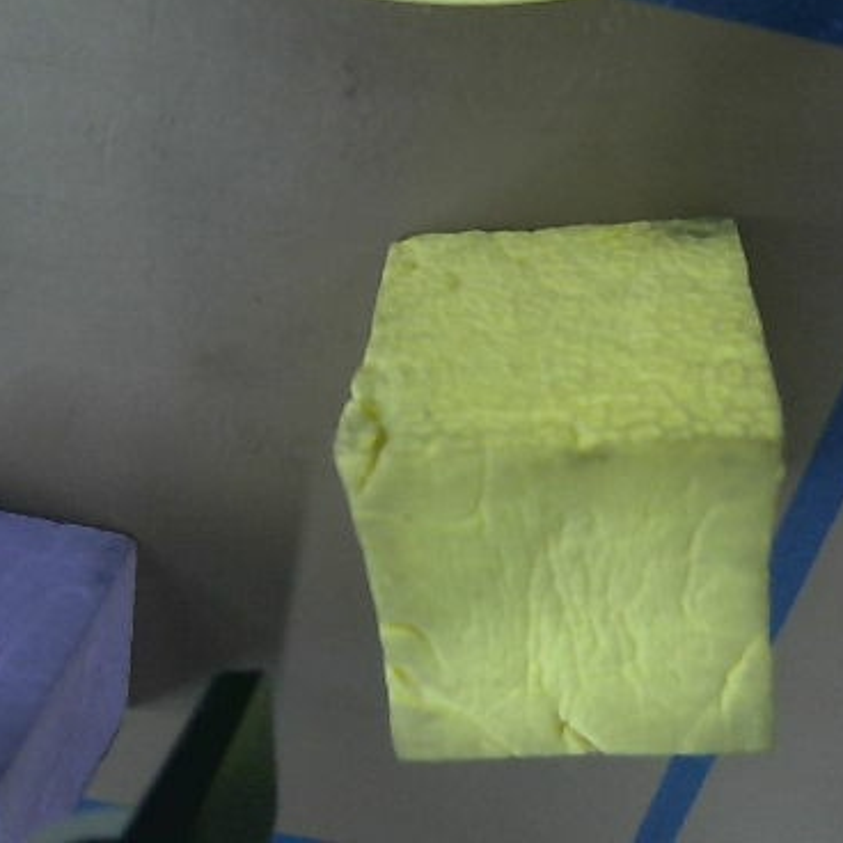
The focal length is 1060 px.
[request] how wide the yellow block at [562, 486] is?
A. 0.02 meters
B. 0.03 meters
C. 0.01 meters
D. 0.06 meters
[reply] D
